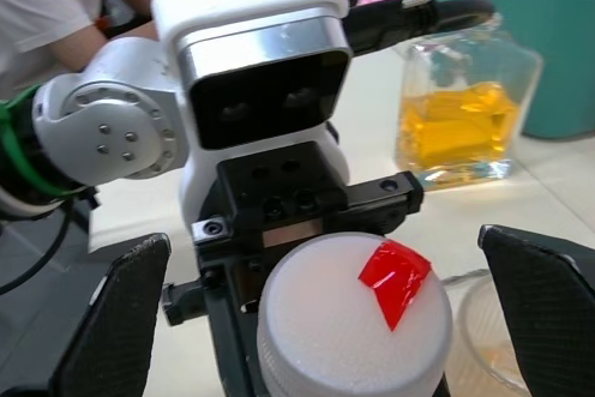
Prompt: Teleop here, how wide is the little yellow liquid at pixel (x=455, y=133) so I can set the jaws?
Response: Approximately 10 cm.

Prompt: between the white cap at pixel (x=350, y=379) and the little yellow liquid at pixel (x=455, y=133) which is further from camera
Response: The little yellow liquid.

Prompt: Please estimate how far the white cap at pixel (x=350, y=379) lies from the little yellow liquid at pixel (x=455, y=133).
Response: Approximately 36 cm.

